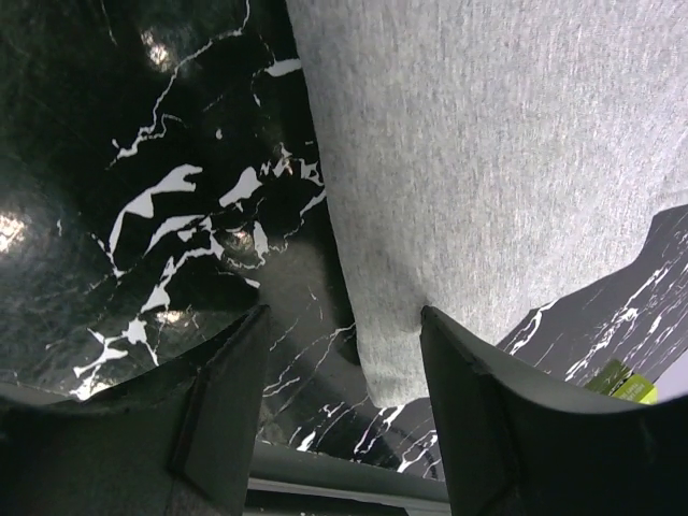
> What is the range offset of the spot at pixel (324, 217) behind the spot at pixel (92, 77)? [centimetres]
How much farther the spot at pixel (324, 217) is than the spot at pixel (92, 77) from the camera: 5.2 centimetres.
> Camera distance of the spot at pixel (176, 239)? [centimetres]
The range from the camera to the spot at pixel (176, 239) is 12.6 centimetres.
> How much distance separates the camera from the spot at pixel (317, 352)? [centimetres]
By my estimate, the spot at pixel (317, 352) is 18.3 centimetres from the camera.
> Tell me the distance from the viewpoint to the spot at pixel (462, 51). [centimetres]
The range from the camera to the spot at pixel (462, 51) is 11.4 centimetres.
